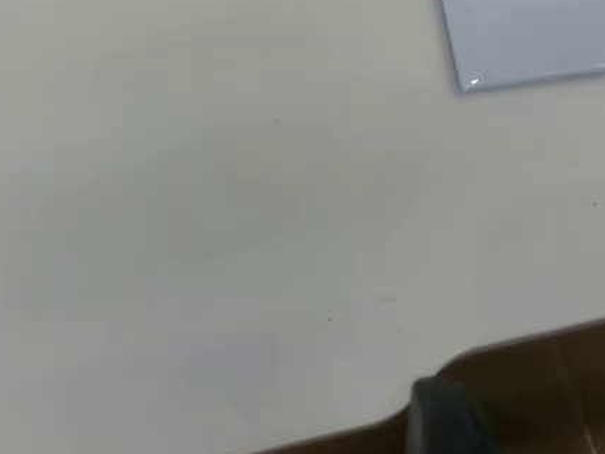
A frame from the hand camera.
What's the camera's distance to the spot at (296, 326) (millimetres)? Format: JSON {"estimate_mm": 465}
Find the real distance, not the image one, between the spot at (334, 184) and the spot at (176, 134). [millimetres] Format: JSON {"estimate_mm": 96}
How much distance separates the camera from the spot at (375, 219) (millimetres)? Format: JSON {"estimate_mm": 483}
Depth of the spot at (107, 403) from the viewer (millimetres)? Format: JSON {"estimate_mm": 453}
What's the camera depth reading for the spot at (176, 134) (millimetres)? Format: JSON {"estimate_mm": 499}
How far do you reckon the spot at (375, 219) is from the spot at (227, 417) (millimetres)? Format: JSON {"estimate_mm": 134}
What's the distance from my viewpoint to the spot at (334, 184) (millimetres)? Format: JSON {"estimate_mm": 489}
